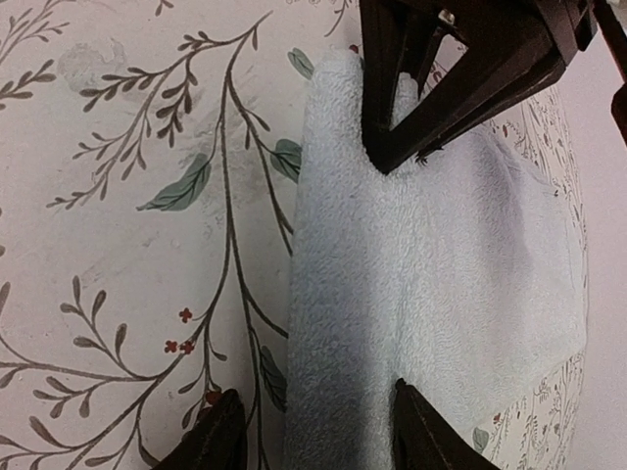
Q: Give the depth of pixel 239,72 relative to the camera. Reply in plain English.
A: In camera coordinates, pixel 239,72 has a depth of 4.3 inches.
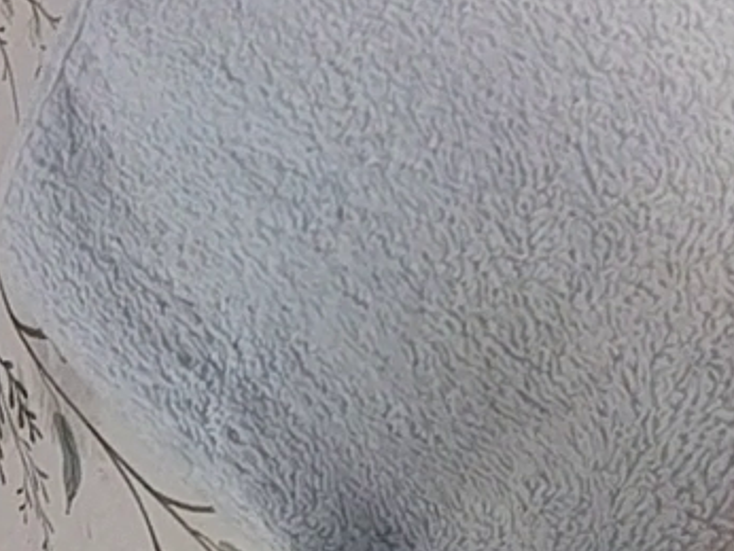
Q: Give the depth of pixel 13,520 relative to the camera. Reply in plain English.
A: In camera coordinates, pixel 13,520 has a depth of 7.6 inches.
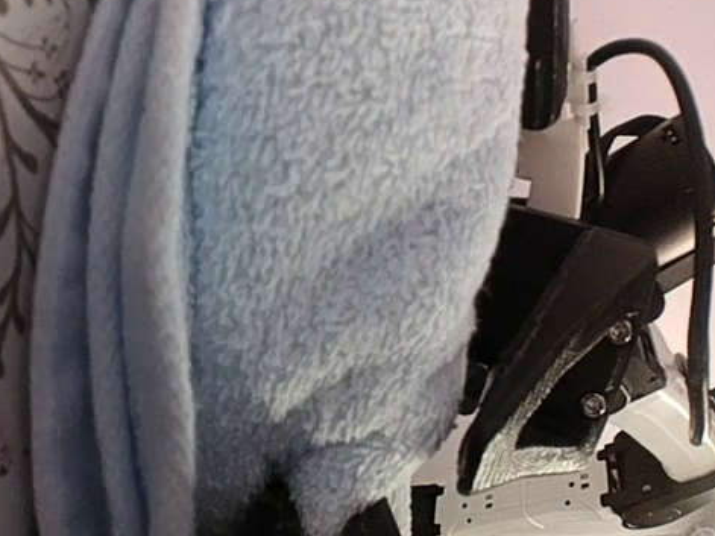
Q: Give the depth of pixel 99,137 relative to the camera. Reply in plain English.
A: In camera coordinates, pixel 99,137 has a depth of 2.4 inches.
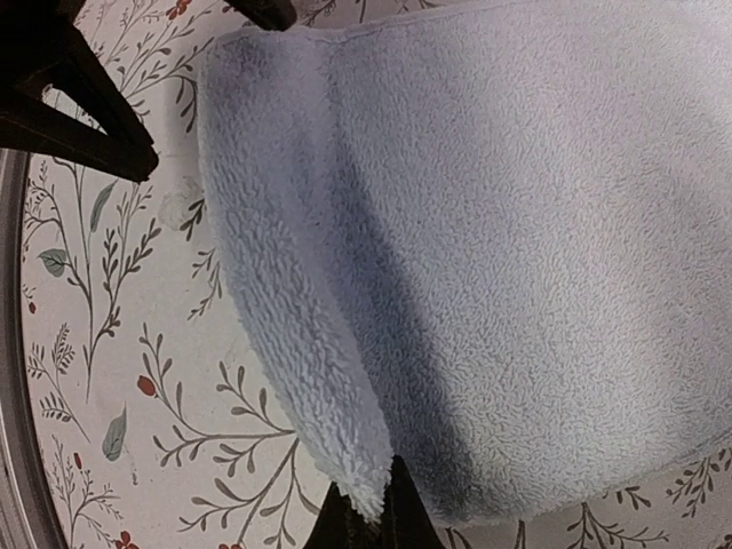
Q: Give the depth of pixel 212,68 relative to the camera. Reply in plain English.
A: In camera coordinates, pixel 212,68 has a depth of 4.0 inches.
